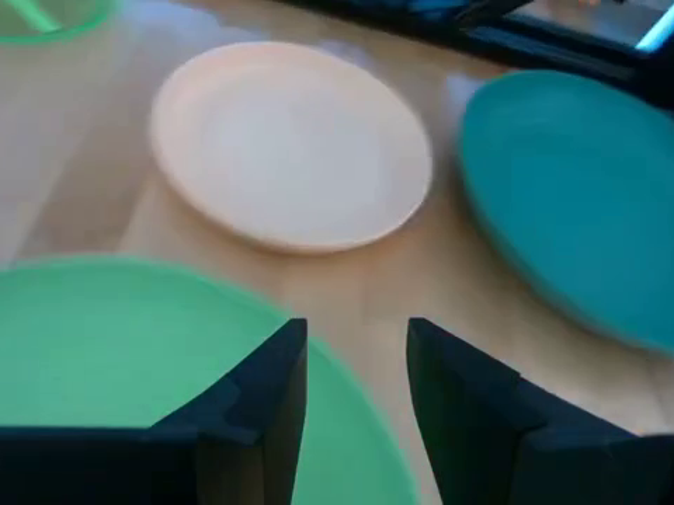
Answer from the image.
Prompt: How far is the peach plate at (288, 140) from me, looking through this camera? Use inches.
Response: 12.2

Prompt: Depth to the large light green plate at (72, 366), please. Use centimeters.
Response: 19.3

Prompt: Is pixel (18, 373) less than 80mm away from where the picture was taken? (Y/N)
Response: N.

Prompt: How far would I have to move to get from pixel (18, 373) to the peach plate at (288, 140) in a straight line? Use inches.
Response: 8.1

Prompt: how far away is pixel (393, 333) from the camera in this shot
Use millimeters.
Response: 253

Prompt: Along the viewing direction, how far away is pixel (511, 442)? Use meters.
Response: 0.062

